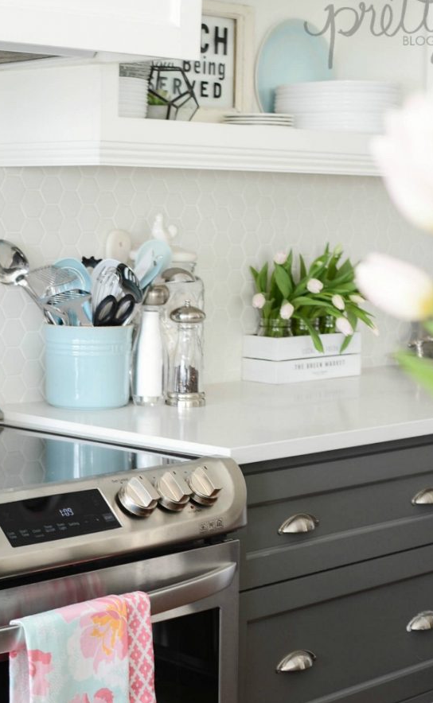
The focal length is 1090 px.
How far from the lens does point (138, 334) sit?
8.16ft

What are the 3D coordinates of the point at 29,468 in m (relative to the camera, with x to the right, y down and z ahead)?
(-0.33, 0.21, 1.94)

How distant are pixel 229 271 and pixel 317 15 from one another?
76 cm

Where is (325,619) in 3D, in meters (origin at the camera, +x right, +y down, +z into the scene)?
(0.23, 0.57, 2.30)

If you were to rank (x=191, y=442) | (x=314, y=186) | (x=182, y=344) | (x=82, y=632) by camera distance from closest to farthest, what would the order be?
(x=82, y=632) → (x=191, y=442) → (x=182, y=344) → (x=314, y=186)

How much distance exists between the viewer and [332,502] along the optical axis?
2.26m

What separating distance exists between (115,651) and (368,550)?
0.85 metres

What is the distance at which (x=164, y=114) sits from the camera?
2.58 m

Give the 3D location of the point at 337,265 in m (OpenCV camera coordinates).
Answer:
(0.36, -0.26, 3.26)

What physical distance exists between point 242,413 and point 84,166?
0.69 m

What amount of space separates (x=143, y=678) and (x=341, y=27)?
6.60 feet

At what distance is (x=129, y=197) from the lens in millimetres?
2683

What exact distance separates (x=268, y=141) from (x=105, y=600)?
49.8 inches

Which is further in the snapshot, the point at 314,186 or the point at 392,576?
the point at 314,186

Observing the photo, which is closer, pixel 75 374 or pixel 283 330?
pixel 75 374

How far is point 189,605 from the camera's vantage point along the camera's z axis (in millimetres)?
1879

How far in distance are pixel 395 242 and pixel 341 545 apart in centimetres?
137

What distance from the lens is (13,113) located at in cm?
236

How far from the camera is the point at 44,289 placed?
94.9 inches

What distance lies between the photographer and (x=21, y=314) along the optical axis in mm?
2507

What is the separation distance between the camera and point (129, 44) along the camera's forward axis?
2.05m

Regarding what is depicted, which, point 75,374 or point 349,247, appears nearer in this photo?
point 75,374

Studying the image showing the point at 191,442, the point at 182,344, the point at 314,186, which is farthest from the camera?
the point at 314,186
